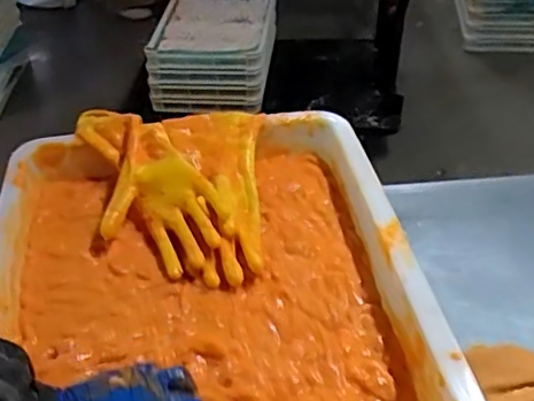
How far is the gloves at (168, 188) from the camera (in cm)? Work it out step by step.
Opposite edges: (75, 128), (261, 128)
True size ≈ 20.1 cm
Apparent size = 261 - 75 = 186 px
Focal length ≈ 660 px
Depth = focal length * true size / apparent size = 660 * 20.1 / 186 = 71.3 cm
